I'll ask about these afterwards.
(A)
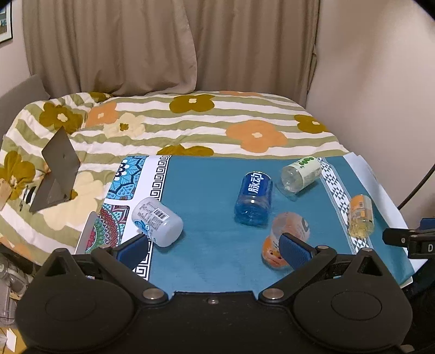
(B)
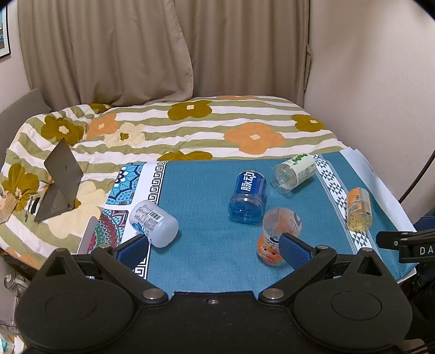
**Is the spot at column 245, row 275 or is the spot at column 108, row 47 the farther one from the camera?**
the spot at column 108, row 47

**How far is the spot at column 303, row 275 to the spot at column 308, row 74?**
161.6cm

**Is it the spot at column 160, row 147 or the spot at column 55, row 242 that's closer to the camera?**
the spot at column 55, row 242

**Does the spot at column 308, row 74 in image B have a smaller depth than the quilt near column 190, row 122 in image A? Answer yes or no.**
no

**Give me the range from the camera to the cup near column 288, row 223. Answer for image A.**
27.8cm

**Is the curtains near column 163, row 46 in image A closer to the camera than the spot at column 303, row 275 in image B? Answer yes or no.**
no

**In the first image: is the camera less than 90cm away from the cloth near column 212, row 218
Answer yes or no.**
yes

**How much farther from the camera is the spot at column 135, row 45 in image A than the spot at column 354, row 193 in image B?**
68.4cm

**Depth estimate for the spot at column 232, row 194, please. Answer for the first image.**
43.3cm

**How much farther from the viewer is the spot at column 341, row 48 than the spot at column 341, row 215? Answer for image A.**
43.1cm

